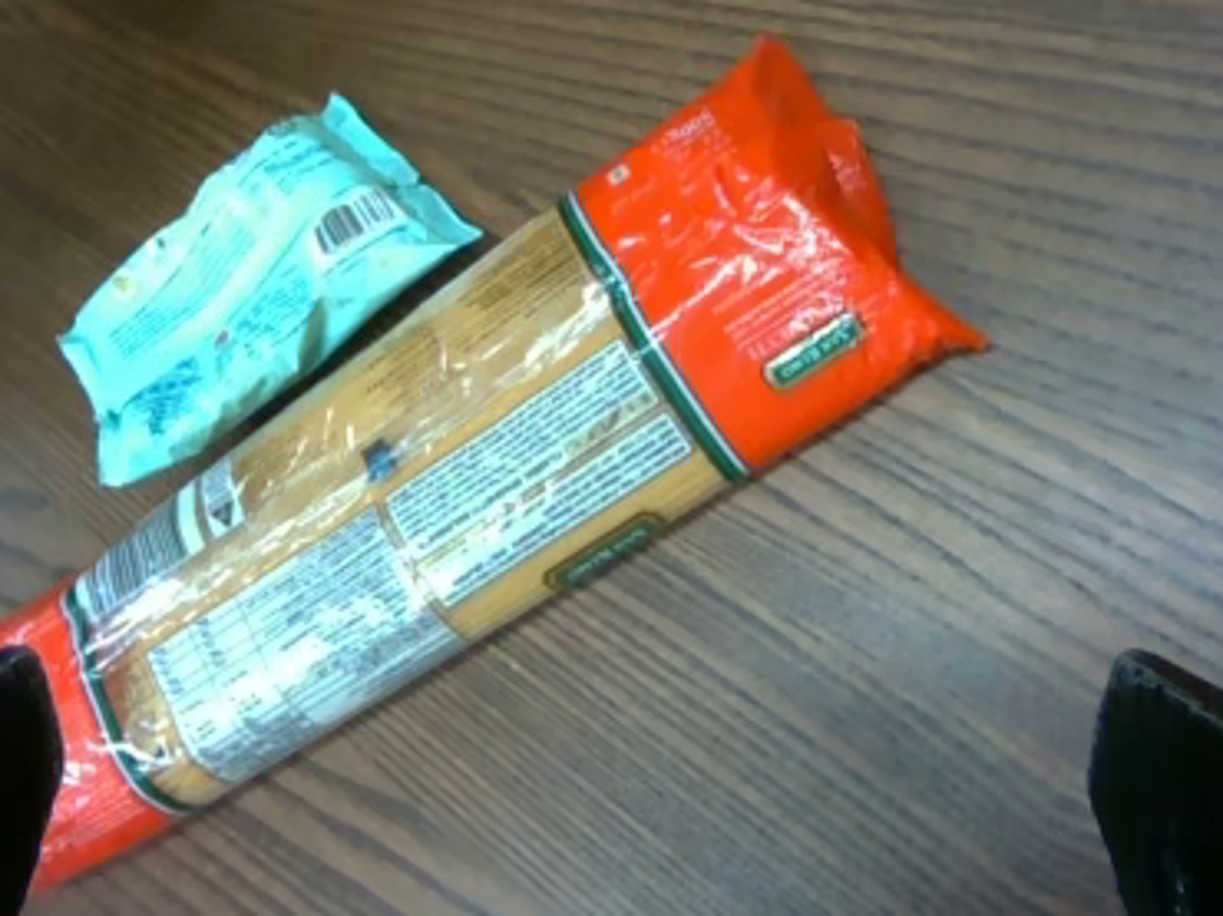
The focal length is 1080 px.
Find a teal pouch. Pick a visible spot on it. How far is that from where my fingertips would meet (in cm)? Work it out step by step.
Where the fingertips would meet: pixel (566, 710), depth ~ 9.5 cm
Teal pouch: pixel (318, 226), depth ~ 31.3 cm
Ahead = object depth - fingertip depth = 31.3 - 9.5 = 21.8 cm
Right of the fingertips ~ -7.3 cm
Down from the fingertips ~ -6.1 cm
Distance = sqrt(ahead**2 + right**2 + down**2) = sqrt(21.8**2 + (-7.3)**2 + (-6.1)**2) = 23.8 cm
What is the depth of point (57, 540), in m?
0.364
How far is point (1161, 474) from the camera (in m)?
0.234
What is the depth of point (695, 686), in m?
0.263
